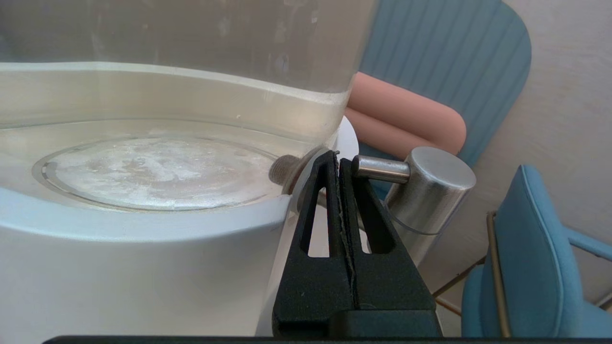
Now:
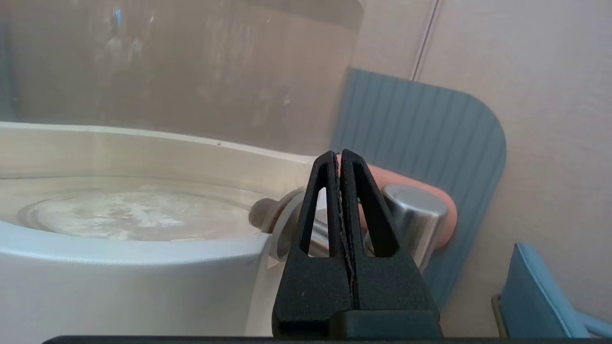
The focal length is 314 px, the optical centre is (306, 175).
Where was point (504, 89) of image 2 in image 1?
out of view
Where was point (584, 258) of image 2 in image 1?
[585, 179]
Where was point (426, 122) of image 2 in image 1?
[447, 32]
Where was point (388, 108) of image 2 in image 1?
[407, 15]
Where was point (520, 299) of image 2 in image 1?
[514, 218]
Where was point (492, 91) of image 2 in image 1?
out of view
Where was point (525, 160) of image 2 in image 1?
[549, 78]
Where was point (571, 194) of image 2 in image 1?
[589, 115]
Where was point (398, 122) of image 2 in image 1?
[415, 31]
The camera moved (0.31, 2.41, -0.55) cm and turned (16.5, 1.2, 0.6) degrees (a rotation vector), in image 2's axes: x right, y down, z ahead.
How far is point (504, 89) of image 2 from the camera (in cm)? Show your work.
Same point in image 1: out of view, so can't triangulate
Depth by eye ≈ 91.4 cm
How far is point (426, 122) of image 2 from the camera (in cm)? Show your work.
Same point in image 1: (447, 32)
Lens distortion: small
Without the rotation = (447, 32) rotated by (-16.5, -1.2, -0.6) degrees = (427, 130)
Shift in y = 130 − 122 = 8 px, too small to triangulate
Depth by eye ≈ 101.5 cm
